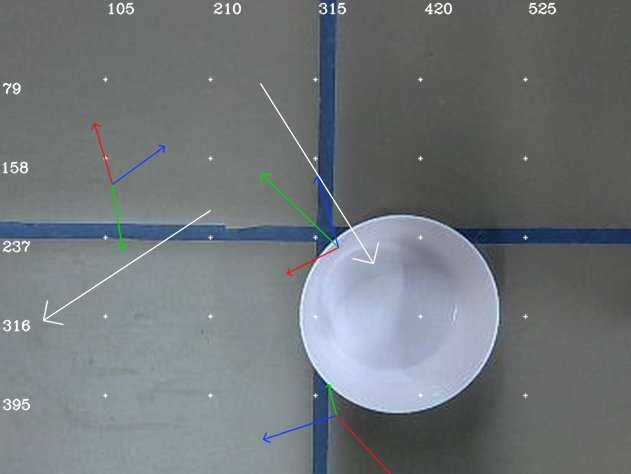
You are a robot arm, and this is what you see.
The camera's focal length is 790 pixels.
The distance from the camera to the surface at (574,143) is 20.0 in.
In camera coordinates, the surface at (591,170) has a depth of 20.1 in.
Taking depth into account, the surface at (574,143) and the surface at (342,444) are 9.8 in apart.
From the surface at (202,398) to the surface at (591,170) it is 11.5 in.
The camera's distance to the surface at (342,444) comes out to 20.7 in.
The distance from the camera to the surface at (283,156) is 20.0 in.
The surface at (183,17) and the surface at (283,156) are 4.1 in apart.
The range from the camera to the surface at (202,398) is 20.5 in.
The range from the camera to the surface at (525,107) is 19.9 in.
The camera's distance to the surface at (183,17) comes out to 19.7 in.
